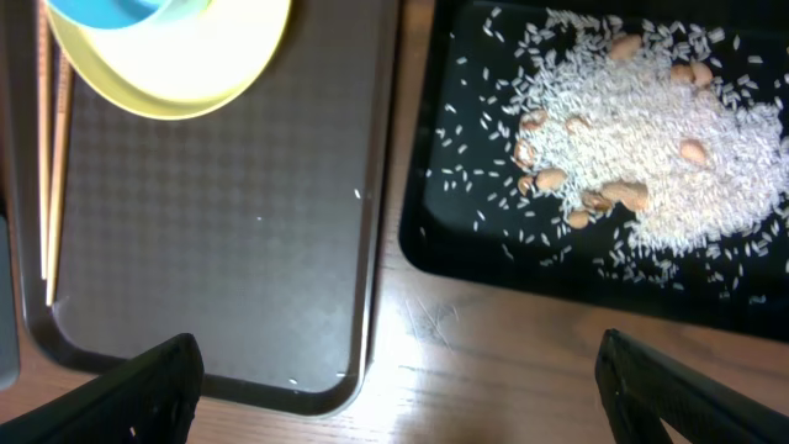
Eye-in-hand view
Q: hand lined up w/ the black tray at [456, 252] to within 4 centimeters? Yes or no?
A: no
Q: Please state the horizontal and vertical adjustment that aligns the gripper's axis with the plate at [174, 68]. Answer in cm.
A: Move the gripper 16.3 centimeters left and 5.1 centimeters up.
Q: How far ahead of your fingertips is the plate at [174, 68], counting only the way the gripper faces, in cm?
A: 24.2 centimeters.
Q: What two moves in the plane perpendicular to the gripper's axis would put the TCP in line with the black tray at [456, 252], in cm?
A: Go 4.6 centimeters right and 7.0 centimeters down.
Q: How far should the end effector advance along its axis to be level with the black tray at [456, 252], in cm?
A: I'd say 18.1 centimeters.
